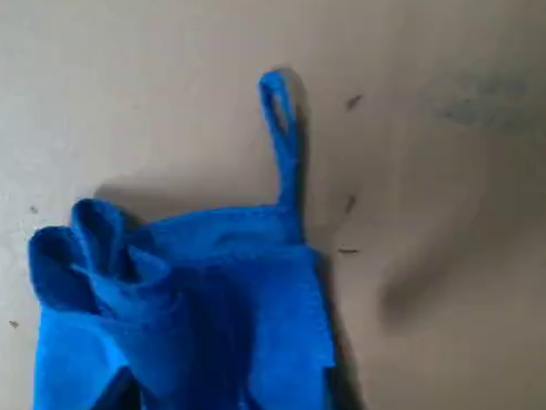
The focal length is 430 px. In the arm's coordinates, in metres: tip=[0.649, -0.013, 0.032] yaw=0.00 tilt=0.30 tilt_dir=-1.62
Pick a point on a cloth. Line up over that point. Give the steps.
Cloth: at (189, 316)
Going straight down, the gripper lands at: (236, 347)
Offset right in the picture ≈ -0.016 m
Offset up in the picture ≈ 0.020 m
Picture right, in the arm's axes = (cos(yaw), sin(yaw)) = (cos(0.00), sin(0.00)) = (1.000, 0.000)
Picture up, in the arm's axes = (-sin(yaw), cos(yaw)) = (0.000, 1.000)
Move = offset right · picture right + offset up · picture up = -0.016 · (1.000, 0.000) + 0.020 · (0.000, 1.000) = (-0.016, 0.020) m
Goal = tip + move = (0.649, -0.013) + (-0.016, 0.020) = (0.633, 0.007) m
Length of the move = √((-0.016)² + 0.020²) = 0.026 m
Lined up to begin with (within 0.02 m)? 0.026 ≥ 0.02, so no
